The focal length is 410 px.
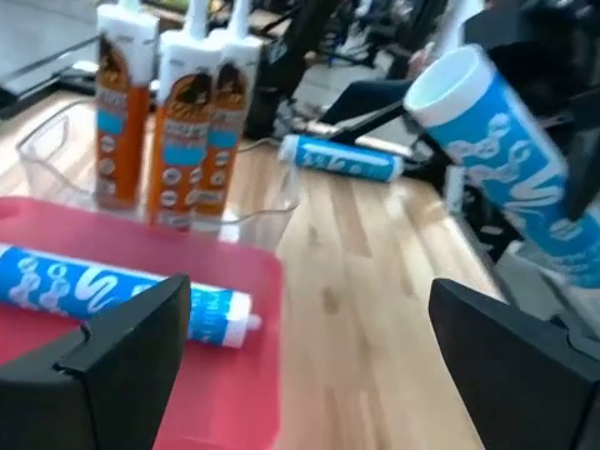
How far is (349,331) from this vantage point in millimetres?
432

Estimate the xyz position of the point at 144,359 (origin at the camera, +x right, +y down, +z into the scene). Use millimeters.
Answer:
(-30, 26, 76)

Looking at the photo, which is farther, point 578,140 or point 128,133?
point 128,133

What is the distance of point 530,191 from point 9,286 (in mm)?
387

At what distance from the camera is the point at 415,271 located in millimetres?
568

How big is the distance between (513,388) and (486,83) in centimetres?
20.6

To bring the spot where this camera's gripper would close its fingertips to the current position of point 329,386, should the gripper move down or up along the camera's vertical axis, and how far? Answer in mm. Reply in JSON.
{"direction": "down", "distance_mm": 127}

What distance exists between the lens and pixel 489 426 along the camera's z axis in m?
0.083

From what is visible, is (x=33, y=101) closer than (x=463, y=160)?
No

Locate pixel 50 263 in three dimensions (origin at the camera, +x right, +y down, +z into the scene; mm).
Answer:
(-204, 31, 320)

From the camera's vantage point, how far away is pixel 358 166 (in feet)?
2.458

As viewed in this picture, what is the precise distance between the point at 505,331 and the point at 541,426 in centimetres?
1.6

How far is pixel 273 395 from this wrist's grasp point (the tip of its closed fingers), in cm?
20.3

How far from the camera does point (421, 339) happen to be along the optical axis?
0.455 meters

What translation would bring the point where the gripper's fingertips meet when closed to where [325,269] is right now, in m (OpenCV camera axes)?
(0.026, 0.036, 0.403)

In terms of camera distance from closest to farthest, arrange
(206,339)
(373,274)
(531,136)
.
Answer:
(531,136)
(206,339)
(373,274)

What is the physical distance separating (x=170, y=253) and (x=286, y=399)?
0.560 ft

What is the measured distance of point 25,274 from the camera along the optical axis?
310 millimetres

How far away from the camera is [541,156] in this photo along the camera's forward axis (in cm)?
25.6

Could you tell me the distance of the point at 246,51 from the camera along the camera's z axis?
1.261ft

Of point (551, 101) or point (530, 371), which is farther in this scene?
point (551, 101)

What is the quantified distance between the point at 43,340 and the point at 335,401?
249mm

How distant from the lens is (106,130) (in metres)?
0.387

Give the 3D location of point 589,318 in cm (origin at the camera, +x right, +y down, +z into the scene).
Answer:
(184.5, 59.6, 263.7)

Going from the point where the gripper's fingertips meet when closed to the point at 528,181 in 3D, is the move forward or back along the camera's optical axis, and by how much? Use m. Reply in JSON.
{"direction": "forward", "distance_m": 0.152}

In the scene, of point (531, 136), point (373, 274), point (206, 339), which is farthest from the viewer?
point (373, 274)

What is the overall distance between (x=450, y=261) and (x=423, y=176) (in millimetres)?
283
